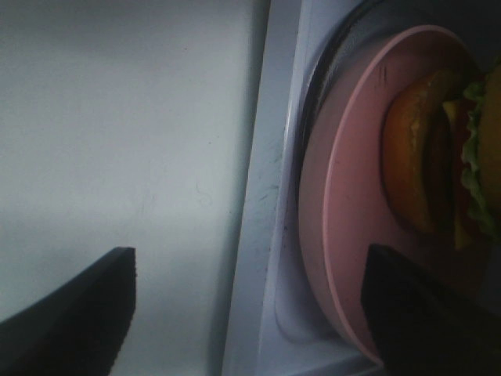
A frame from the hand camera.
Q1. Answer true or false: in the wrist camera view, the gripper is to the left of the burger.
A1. true

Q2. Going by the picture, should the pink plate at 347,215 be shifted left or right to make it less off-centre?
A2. left

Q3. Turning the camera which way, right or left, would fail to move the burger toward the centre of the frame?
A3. left

